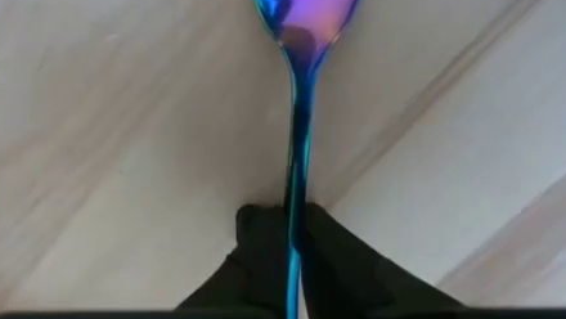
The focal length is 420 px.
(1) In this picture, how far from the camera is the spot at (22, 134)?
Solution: 8.7 cm
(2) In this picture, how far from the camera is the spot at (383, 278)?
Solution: 6.8 cm
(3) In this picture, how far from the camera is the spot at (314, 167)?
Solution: 9.8 cm
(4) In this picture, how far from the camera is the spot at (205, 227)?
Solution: 10.2 cm
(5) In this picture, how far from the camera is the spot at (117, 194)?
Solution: 9.6 cm
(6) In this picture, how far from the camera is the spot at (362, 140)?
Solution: 9.6 cm
